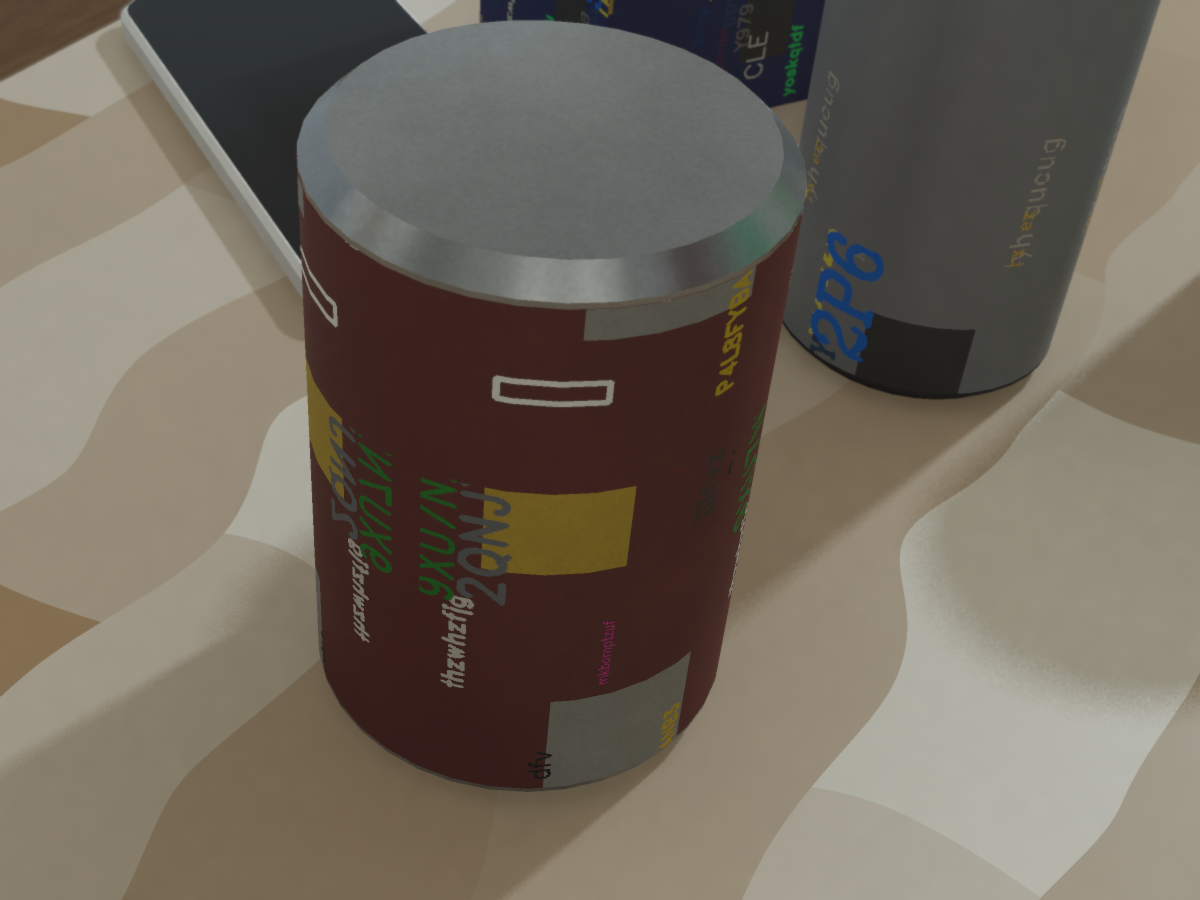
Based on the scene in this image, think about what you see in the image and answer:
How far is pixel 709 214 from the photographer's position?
0.228 metres

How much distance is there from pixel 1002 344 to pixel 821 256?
0.044 metres

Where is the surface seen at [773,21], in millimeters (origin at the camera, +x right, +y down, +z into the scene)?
(47, -115, 453)

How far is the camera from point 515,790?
28.4cm

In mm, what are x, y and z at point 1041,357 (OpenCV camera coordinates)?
(101, -21, 384)

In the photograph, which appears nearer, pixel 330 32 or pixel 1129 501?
pixel 1129 501

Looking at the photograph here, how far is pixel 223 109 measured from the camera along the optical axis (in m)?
0.434

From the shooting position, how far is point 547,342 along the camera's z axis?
221mm

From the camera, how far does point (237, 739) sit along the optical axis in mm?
292

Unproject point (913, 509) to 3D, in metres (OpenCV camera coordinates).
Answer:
(0.065, 0.012, 0.351)

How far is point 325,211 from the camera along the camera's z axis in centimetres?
22.8

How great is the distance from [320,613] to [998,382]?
167 millimetres

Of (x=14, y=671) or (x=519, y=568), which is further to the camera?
(x=14, y=671)

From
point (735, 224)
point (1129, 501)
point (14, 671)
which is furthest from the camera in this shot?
point (1129, 501)

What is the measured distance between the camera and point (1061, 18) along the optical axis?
31.4cm

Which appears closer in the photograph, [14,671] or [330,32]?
[14,671]

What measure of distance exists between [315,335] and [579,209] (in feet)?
0.152

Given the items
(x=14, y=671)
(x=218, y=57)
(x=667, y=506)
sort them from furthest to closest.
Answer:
(x=218, y=57)
(x=14, y=671)
(x=667, y=506)

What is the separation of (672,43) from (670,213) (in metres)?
0.226

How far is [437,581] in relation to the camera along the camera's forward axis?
10.00 inches

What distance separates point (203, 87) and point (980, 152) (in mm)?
213

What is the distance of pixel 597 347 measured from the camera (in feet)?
0.729

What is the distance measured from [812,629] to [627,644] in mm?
68
